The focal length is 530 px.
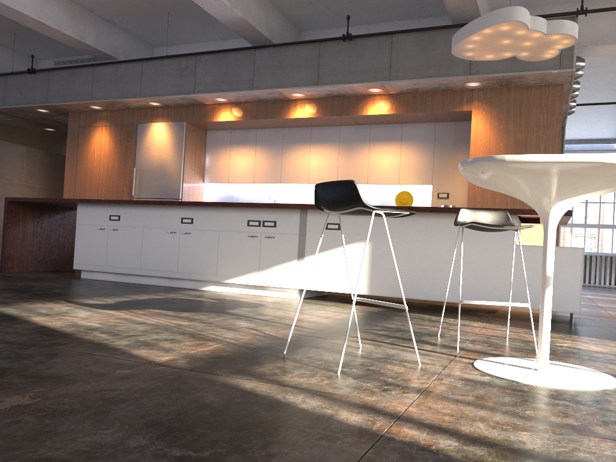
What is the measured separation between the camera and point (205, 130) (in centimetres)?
902

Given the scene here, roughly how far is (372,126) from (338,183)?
19.0 feet

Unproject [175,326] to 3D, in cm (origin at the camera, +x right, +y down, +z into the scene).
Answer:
(-93, 51, 319)

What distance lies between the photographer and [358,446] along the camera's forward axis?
1.39m

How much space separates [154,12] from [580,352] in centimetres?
766

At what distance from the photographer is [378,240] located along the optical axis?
5.11 meters

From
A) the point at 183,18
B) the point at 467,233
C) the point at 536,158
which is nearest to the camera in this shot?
the point at 536,158

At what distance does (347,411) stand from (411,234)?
11.2 feet

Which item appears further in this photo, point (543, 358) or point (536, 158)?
point (543, 358)

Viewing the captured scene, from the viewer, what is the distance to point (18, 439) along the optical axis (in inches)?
51.6

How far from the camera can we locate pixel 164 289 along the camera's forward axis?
223 inches

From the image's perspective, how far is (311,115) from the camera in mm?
7746

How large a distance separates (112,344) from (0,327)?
2.53 ft

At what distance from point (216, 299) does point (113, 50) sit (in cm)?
579

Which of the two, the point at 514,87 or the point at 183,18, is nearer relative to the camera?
the point at 514,87

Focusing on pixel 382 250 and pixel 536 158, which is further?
pixel 382 250

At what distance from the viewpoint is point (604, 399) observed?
2.05 m

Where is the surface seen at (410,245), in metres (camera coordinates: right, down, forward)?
(0.75, 0.03, 4.99)

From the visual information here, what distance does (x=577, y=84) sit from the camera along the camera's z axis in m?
7.52

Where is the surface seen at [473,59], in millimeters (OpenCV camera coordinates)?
(1527, -1969, 5719)

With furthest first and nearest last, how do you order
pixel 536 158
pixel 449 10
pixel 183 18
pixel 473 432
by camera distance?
pixel 183 18, pixel 449 10, pixel 536 158, pixel 473 432

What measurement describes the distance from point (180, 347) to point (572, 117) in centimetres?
1229

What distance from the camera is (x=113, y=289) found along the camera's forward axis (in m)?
5.38
